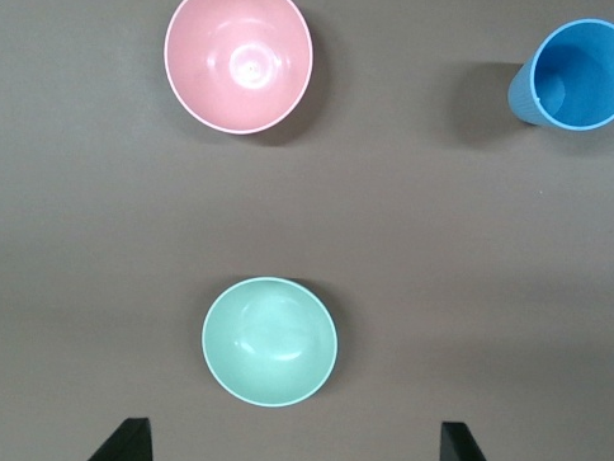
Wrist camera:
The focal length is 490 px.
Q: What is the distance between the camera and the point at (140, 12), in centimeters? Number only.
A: 50.7
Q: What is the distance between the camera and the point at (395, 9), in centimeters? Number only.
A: 47.9
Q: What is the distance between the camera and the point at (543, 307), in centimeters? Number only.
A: 49.7
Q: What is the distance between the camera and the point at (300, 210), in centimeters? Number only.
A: 51.5
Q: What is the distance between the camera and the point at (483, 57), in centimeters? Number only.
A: 47.5
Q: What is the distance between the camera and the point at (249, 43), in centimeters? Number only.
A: 49.2
